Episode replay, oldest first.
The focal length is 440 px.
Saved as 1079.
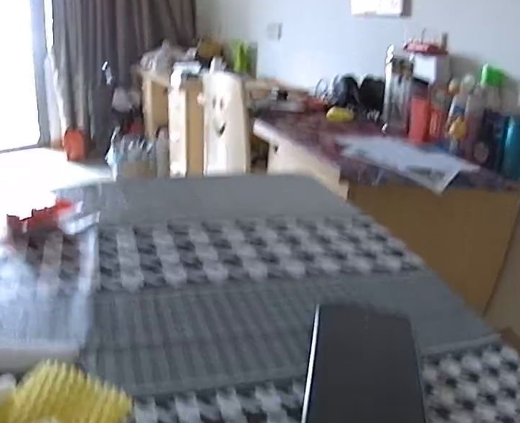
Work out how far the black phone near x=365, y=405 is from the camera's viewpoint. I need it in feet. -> Approximately 0.8ft
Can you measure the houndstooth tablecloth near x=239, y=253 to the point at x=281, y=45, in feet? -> Approximately 6.6ft
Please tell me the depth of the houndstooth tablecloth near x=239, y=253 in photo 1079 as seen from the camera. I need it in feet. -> Approximately 1.4ft
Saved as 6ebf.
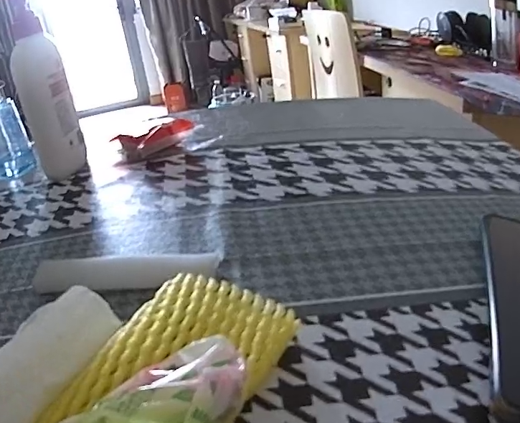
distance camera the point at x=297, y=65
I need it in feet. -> Approximately 5.9ft
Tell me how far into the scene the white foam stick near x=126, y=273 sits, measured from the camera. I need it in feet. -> Approximately 0.8ft
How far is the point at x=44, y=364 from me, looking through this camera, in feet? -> Approximately 0.5ft
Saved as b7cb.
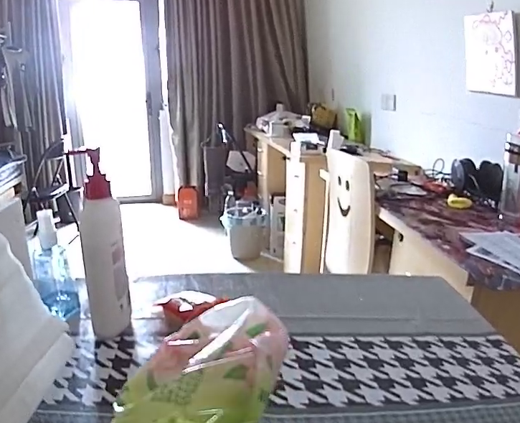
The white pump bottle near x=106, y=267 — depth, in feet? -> Approximately 1.3ft
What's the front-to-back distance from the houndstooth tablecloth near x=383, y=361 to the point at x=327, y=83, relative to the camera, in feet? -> Approximately 9.5ft
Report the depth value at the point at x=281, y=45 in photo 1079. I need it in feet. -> Approximately 7.2ft
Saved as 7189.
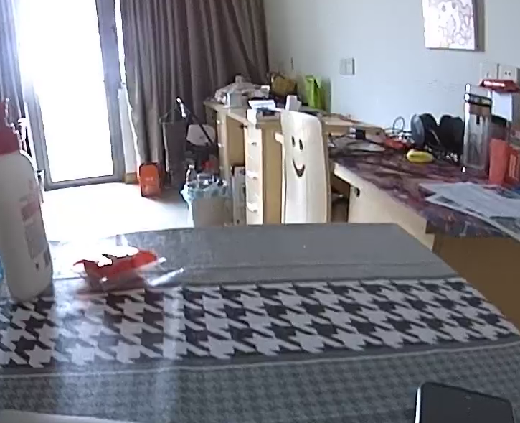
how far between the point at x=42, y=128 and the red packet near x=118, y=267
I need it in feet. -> Approximately 12.2ft
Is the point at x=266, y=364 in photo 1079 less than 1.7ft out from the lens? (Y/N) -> Y
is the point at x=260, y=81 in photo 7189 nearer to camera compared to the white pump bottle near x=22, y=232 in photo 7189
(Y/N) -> N
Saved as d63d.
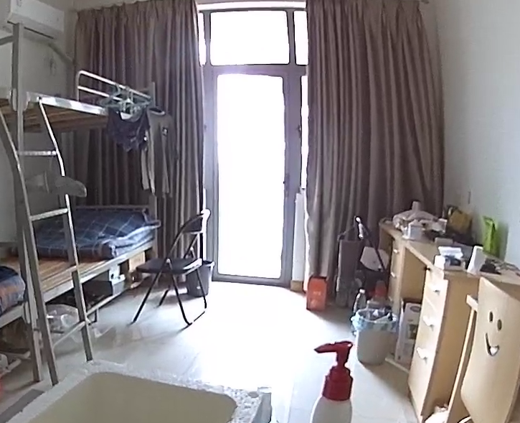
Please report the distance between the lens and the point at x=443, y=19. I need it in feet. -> Approximately 10.9ft
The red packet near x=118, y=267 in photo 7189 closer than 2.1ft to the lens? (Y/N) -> Y
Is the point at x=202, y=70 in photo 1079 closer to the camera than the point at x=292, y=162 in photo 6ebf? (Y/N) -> N
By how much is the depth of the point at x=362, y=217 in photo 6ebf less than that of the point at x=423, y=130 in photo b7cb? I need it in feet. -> 5.4ft
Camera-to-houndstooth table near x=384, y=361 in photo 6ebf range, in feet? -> Approximately 0.6ft
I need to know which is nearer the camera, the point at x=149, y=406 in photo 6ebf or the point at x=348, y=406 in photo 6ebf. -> The point at x=149, y=406 in photo 6ebf
